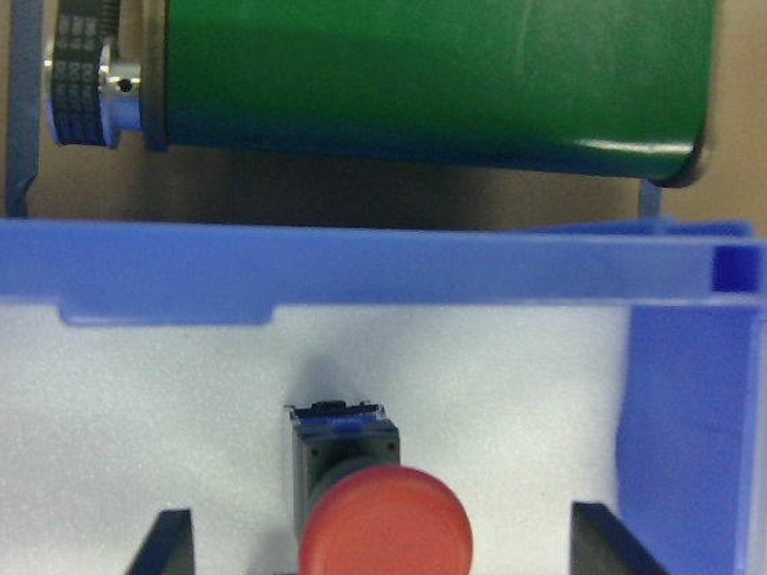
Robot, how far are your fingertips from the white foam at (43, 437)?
12.0 centimetres

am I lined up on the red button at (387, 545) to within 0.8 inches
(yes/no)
yes

